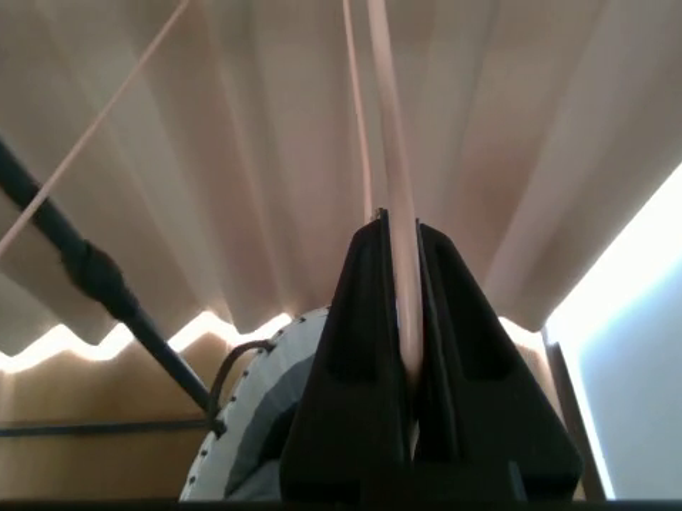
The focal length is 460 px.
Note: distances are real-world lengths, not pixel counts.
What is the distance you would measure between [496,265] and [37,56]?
2.764 ft

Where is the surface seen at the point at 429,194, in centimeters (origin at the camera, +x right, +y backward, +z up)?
(14.4, -74.0, 9.9)

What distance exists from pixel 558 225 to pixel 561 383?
1.357 feet

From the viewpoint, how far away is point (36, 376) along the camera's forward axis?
1.076m

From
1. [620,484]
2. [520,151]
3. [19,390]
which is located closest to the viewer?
[520,151]

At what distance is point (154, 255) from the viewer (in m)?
0.792

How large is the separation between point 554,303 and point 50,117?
99.0 cm

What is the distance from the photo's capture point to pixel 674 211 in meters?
0.665

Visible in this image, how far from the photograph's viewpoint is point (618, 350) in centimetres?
82.4

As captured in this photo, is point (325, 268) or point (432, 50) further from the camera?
point (325, 268)

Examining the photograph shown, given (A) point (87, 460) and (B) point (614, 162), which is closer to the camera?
(B) point (614, 162)

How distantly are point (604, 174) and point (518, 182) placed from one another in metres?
0.136

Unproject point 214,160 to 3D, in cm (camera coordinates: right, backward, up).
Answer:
(-16.7, -61.8, 12.7)

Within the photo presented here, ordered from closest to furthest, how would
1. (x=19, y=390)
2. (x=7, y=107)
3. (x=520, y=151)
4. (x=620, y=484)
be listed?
(x=7, y=107)
(x=520, y=151)
(x=620, y=484)
(x=19, y=390)

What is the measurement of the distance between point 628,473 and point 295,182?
815 millimetres

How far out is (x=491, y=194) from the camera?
75.8 centimetres

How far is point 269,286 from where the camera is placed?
36.41 inches

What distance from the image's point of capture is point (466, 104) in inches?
23.43

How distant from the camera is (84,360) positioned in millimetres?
1093

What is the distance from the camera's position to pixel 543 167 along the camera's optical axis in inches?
28.18

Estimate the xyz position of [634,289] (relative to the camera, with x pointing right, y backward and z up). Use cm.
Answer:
(51.2, -76.6, -6.0)

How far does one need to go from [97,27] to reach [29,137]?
0.612ft

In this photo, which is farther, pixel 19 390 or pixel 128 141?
pixel 19 390
